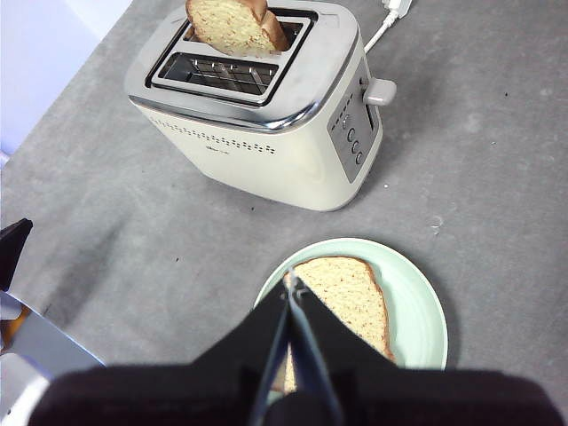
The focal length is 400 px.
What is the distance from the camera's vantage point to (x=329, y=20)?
0.38 m

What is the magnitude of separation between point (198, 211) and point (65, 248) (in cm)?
22.7

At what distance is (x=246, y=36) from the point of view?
406mm

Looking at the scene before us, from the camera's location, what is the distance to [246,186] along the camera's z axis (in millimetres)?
506

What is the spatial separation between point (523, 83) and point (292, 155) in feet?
1.03

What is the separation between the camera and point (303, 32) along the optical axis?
37.7 centimetres

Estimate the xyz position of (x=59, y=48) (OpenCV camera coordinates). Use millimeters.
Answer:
(-782, -553, 1357)

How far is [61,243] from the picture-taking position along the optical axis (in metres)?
0.62

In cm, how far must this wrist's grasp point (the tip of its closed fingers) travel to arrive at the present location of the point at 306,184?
29.1

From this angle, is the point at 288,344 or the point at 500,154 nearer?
the point at 288,344

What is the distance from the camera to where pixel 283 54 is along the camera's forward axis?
0.37 meters

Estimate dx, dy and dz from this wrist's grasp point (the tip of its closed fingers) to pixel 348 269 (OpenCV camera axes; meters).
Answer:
(0.061, 0.035, 0.288)

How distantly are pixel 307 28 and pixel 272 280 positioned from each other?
273mm

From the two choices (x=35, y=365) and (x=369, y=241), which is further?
(x=35, y=365)

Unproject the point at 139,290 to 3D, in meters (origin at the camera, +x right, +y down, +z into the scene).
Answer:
(-0.201, 0.105, 0.532)

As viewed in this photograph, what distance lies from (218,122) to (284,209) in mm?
173

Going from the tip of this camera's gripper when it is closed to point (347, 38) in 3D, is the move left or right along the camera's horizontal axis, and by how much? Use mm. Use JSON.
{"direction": "right", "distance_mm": 50}

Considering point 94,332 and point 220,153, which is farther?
point 94,332

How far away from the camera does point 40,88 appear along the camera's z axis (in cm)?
134.0

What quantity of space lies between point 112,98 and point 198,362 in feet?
2.56

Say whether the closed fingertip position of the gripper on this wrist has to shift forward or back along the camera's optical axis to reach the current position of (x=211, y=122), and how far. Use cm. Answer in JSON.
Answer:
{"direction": "forward", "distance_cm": 24.4}

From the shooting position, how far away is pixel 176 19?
18.02 inches

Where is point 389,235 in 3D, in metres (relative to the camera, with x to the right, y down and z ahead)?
(0.111, 0.027, 0.453)

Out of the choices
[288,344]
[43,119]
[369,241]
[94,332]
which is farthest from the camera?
[43,119]

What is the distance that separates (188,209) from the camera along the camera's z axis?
22.35 inches

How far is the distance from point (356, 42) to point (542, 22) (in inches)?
12.34

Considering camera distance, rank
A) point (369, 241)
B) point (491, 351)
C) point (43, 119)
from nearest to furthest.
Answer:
point (491, 351) → point (369, 241) → point (43, 119)
